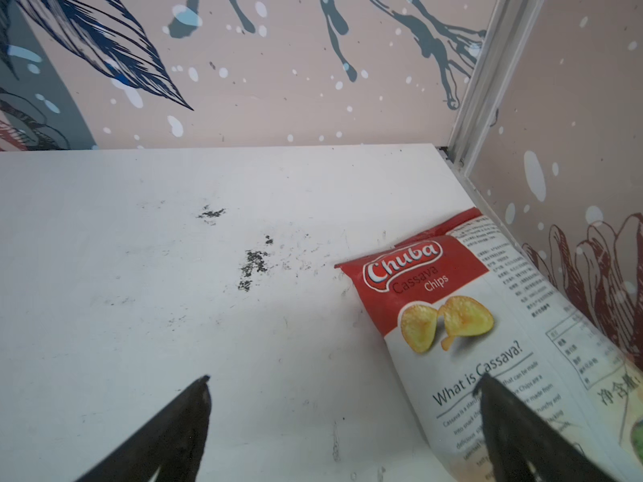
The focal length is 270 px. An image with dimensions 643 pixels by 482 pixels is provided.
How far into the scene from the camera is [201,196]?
1.144ft

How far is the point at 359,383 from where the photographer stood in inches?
8.18

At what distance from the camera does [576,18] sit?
0.842 feet

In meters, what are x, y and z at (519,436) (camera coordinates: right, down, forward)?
(0.055, 0.050, 0.070)

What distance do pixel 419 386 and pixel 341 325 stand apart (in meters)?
0.08

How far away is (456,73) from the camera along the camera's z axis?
387 mm

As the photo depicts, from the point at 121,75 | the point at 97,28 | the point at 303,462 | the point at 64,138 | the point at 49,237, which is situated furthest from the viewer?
the point at 64,138

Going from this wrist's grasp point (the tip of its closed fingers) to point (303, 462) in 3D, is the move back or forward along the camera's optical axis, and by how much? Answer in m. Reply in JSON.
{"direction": "forward", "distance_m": 0.083}

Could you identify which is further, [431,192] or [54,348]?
[431,192]

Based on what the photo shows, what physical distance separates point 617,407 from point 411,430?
0.430ft

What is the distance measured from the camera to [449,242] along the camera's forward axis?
22.9cm

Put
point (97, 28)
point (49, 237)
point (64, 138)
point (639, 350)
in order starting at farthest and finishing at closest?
1. point (64, 138)
2. point (97, 28)
3. point (49, 237)
4. point (639, 350)

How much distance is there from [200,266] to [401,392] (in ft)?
0.70

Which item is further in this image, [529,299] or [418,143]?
[418,143]

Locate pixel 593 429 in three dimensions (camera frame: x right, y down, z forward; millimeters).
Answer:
(168, 108, 153)

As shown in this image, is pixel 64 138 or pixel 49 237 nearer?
pixel 49 237

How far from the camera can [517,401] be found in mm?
76

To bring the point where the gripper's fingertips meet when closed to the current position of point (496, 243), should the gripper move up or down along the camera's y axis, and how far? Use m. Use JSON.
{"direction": "up", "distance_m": 0.048}

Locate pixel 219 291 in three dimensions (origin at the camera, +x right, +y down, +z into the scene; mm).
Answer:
(-93, 43, 261)

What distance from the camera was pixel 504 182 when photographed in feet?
1.24

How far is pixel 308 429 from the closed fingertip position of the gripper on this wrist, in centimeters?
12.0

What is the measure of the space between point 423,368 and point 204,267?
21.6 centimetres

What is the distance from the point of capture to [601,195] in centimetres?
24.4

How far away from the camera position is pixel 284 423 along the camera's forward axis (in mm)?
192

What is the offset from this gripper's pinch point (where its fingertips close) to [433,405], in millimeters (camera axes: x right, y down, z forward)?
(66, 53, 81)

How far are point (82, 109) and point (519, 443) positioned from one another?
53.8 cm

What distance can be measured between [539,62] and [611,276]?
245mm
